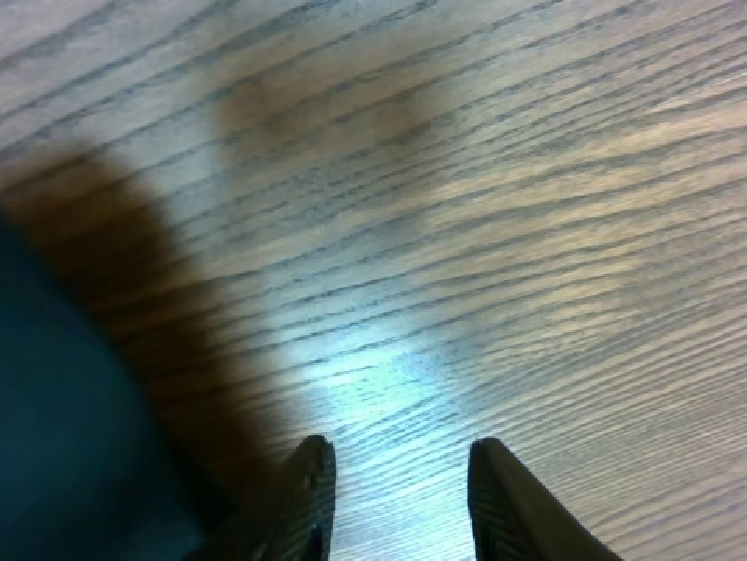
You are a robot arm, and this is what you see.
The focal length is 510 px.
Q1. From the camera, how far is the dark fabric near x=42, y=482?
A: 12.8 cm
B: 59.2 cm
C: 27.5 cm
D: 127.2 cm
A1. A

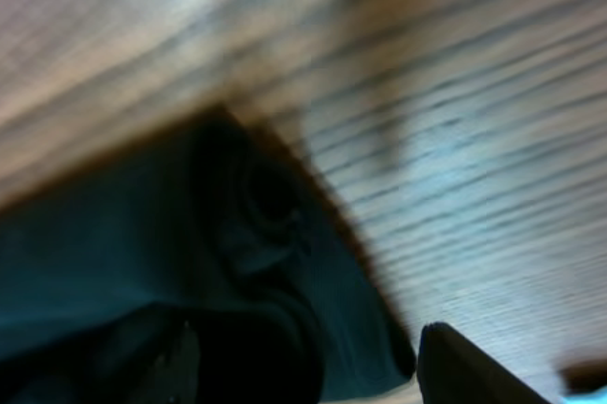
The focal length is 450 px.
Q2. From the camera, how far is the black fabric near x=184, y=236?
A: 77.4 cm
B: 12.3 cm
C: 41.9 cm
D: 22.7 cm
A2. B

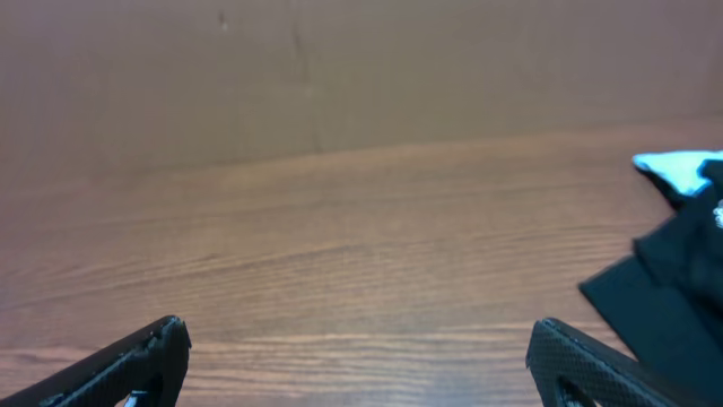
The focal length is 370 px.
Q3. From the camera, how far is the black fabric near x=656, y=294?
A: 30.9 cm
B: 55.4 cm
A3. A

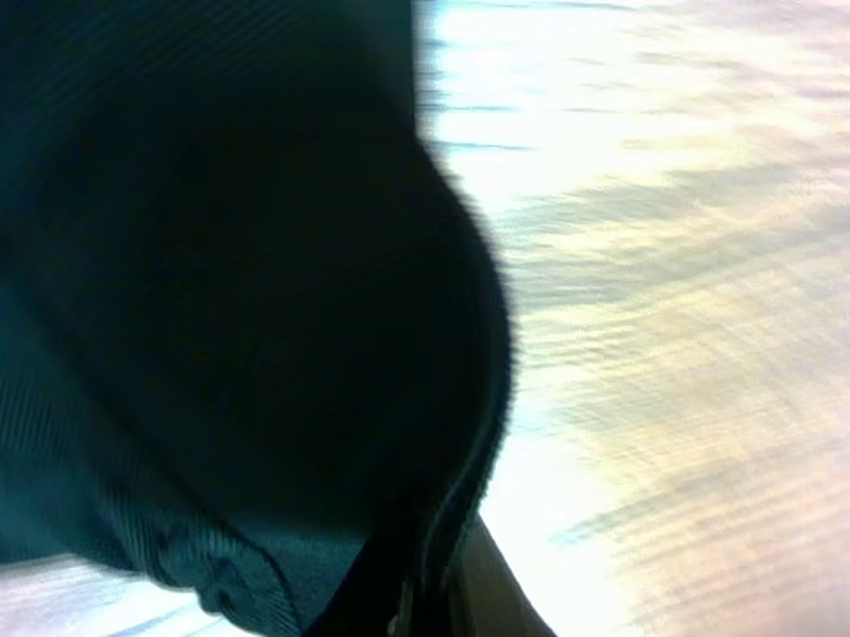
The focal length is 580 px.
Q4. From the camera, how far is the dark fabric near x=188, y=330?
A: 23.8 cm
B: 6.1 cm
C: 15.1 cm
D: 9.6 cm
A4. C

